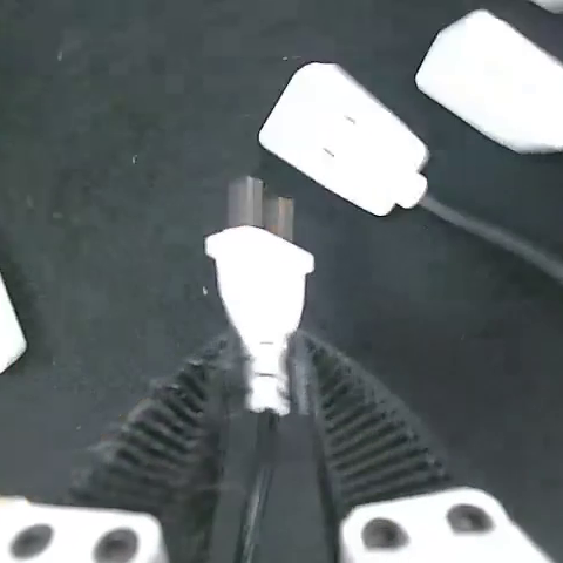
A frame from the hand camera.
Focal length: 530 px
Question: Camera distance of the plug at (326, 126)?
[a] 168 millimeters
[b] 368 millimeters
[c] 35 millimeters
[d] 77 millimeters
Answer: a

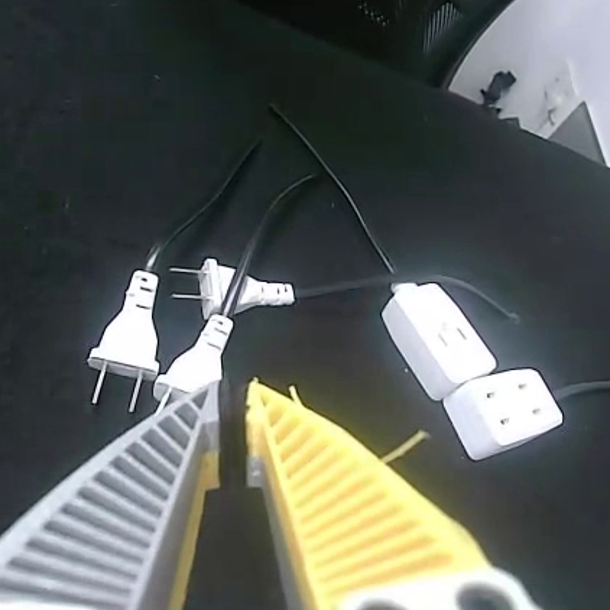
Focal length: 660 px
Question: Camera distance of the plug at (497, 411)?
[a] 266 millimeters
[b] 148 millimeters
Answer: a

